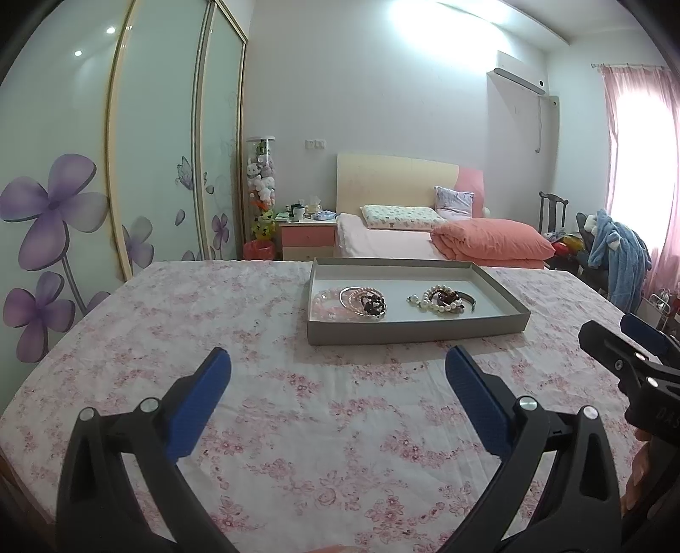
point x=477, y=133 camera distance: 208.5 centimeters
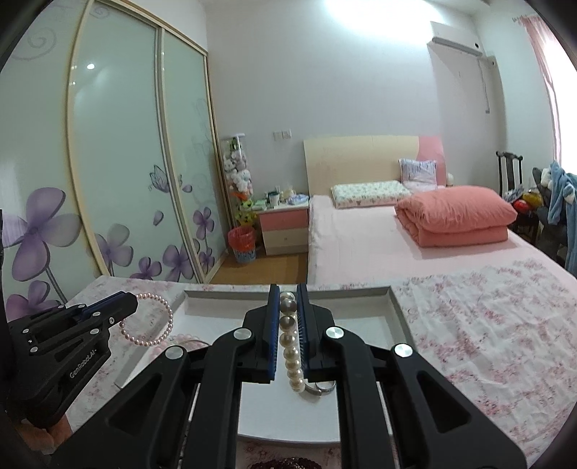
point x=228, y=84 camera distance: 185.6 centimeters
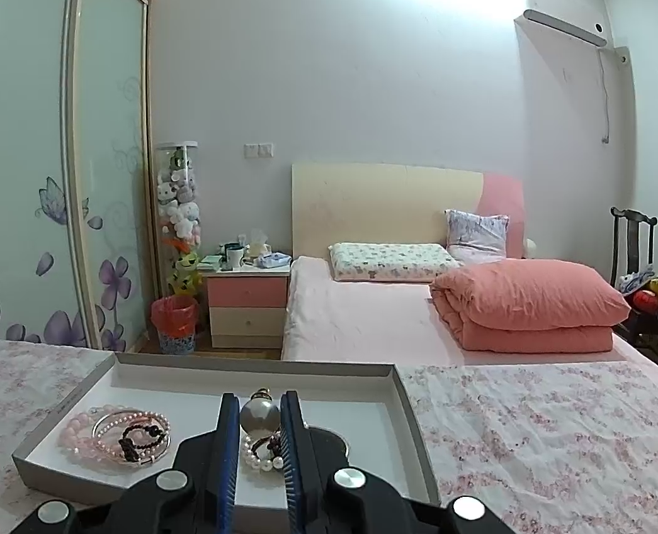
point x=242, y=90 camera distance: 212.8 centimeters
